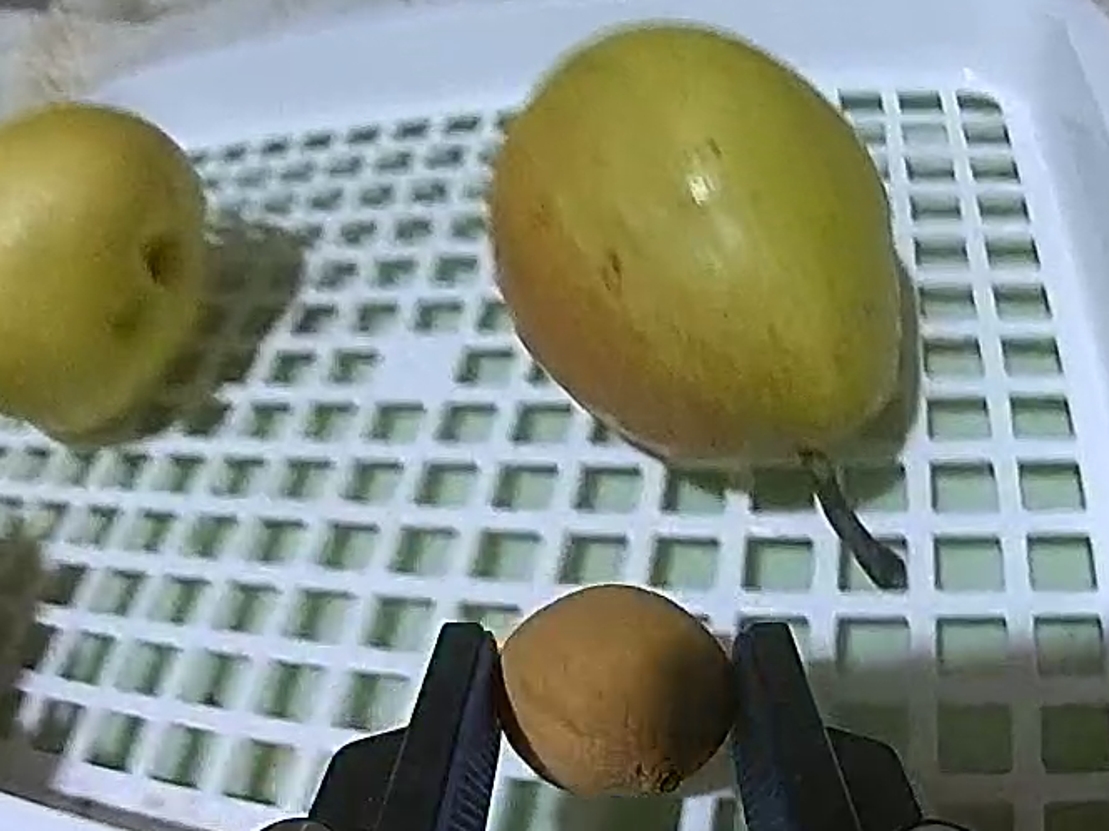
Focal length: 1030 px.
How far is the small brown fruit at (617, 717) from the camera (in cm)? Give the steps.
Actual span ≈ 2.5 cm
Endpoints: (617, 584), (617, 795)
Span in pixels = 795 - 584 = 211 px
Distance = focal length × actual span / span in pixels = 1030 × 2.5 / 211 = 12.2 cm
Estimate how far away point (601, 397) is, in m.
0.163
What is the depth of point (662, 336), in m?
0.147
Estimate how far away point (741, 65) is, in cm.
15.3
